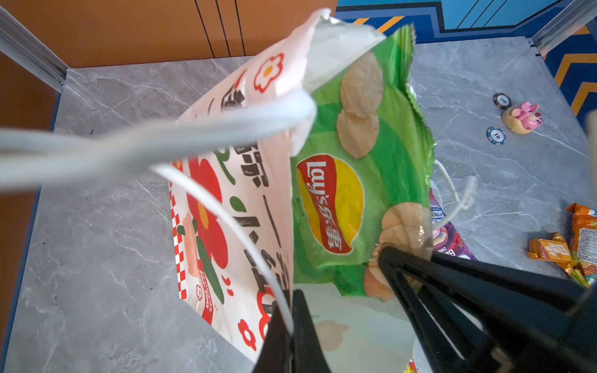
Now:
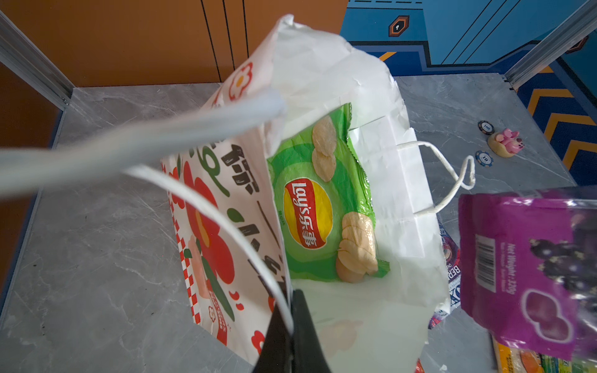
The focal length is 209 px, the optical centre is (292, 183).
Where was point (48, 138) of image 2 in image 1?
[48, 122]
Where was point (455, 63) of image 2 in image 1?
[473, 26]
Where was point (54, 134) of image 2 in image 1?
[54, 118]
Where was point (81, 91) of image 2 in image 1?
[75, 73]
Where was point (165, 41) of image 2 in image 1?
[151, 15]
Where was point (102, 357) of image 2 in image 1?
[108, 325]
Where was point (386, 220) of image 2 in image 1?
hidden
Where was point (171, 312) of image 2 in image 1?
[168, 287]
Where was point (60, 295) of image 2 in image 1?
[68, 270]
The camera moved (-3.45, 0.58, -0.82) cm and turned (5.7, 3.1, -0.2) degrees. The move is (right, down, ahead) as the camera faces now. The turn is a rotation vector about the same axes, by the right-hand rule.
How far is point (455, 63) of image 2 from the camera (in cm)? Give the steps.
Same point in image 1: (473, 26)
Lens distortion: small, but non-square pixels can throw off triangulation
Depth ≈ 58.4 cm
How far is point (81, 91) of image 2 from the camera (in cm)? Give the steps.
Same point in image 1: (75, 73)
Lens distortion: small, but non-square pixels can throw off triangulation
Depth ≈ 45.4 cm
